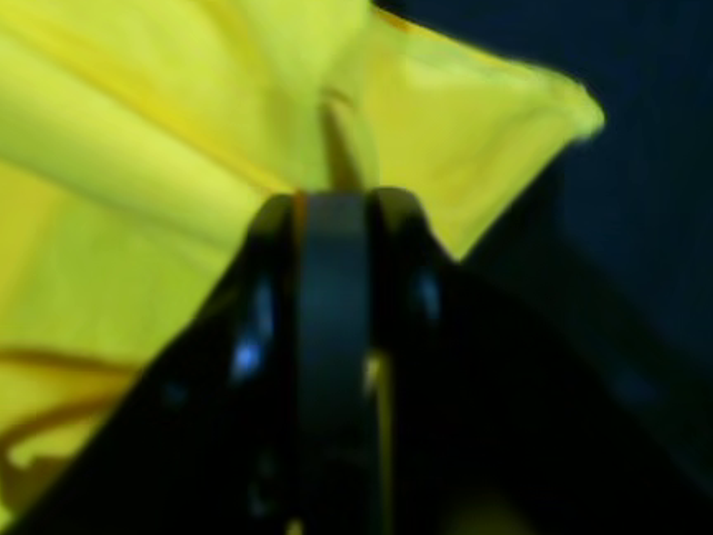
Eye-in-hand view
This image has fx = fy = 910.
Which one is deeper in the image, pixel (712, 124) or pixel (321, 342)?
=> Comparing how far pixel (321, 342) and pixel (712, 124) are from the camera, the farther is pixel (712, 124).
How far from the camera would you say pixel (642, 329) is?
=> The picture puts pixel (642, 329) at a depth of 216 mm.
How far is pixel (674, 319) from where the picture was taken?
=> The distance between the camera and pixel (674, 319) comes out to 217 mm.
Give me the range from the camera to pixel (687, 431).
=> The estimated depth of pixel (687, 431) from the camera is 217 mm.
How far is it from pixel (674, 319) over to pixel (583, 306)?
=> distance from pixel (674, 319) to pixel (583, 306) is roughly 23 mm
Guess how far pixel (583, 306) is from the lens.
=> Pixel (583, 306) appears at a camera distance of 214 mm.
